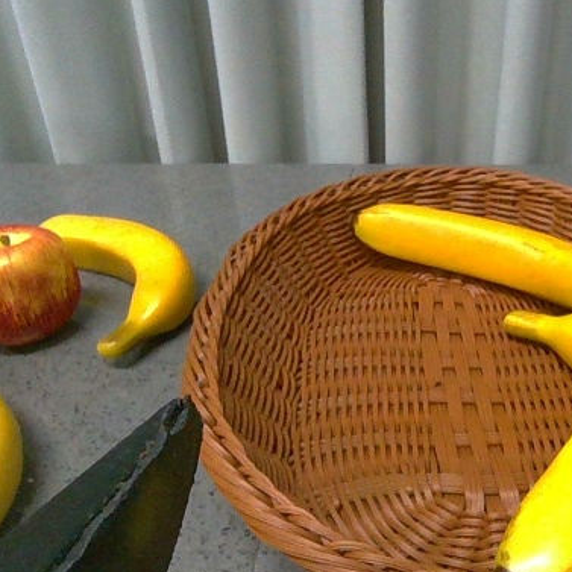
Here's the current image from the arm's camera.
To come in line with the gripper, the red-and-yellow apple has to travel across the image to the right.
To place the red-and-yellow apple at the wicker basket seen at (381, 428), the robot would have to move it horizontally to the right in the image.
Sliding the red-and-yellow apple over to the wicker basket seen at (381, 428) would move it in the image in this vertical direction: down.
